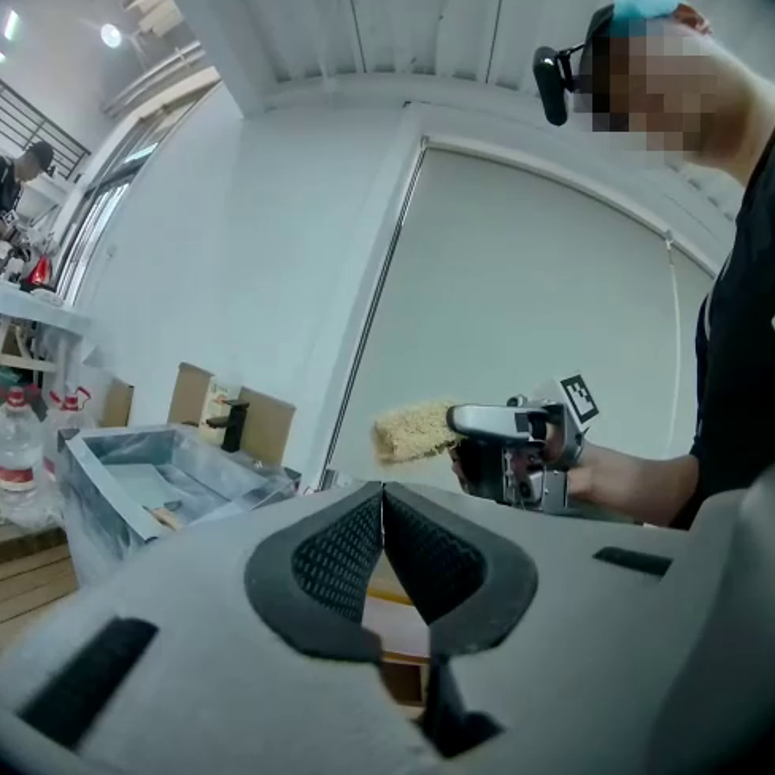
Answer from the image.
How long is it, the scrubber?
A) 225 millimeters
B) 125 millimeters
C) 70 millimeters
D) 39 millimeters
Answer: C
Before I pick it up, is the scrubber wider than 20 millimeters?
A) No
B) Yes
Answer: B
In this picture, how far from the camera is the scrubber?
A) 207 millimeters
B) 98 millimeters
Answer: A
